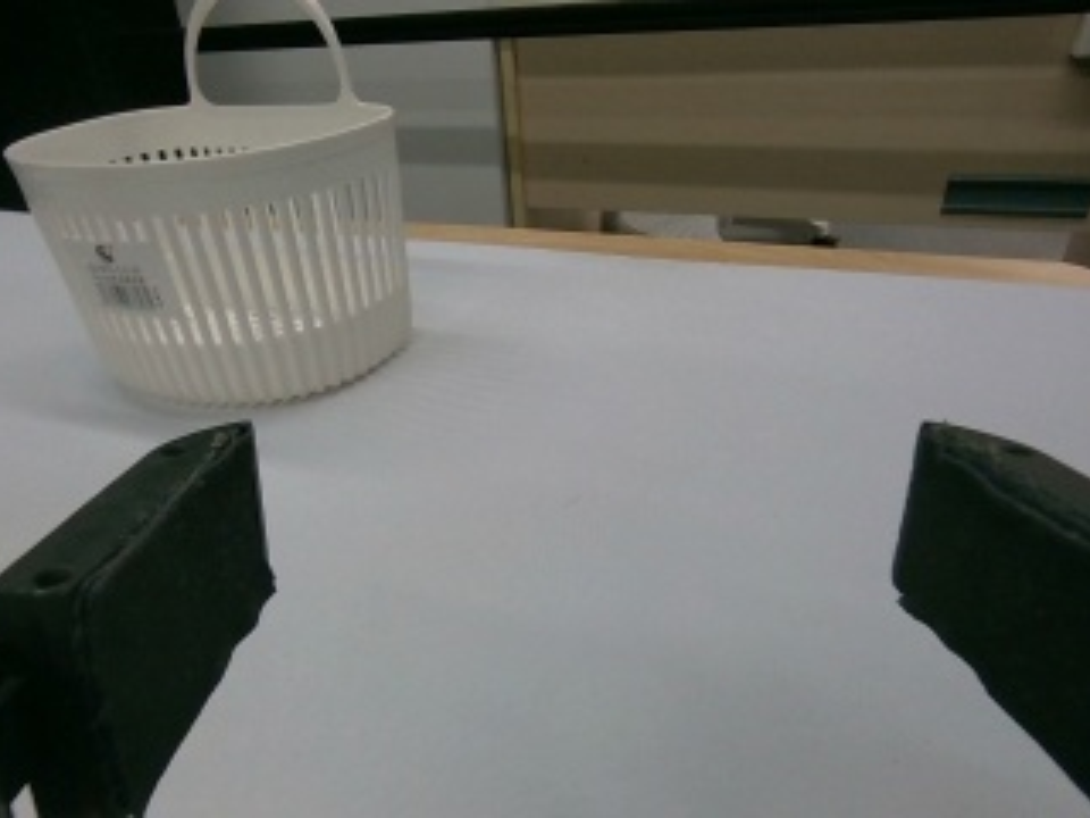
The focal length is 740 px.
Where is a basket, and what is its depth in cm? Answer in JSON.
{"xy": [216, 209], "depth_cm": 25.8}
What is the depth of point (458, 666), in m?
0.186
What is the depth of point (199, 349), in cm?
28.7
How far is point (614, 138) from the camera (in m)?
1.420
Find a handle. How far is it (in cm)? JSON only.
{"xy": [345, 93], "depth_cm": 32.2}
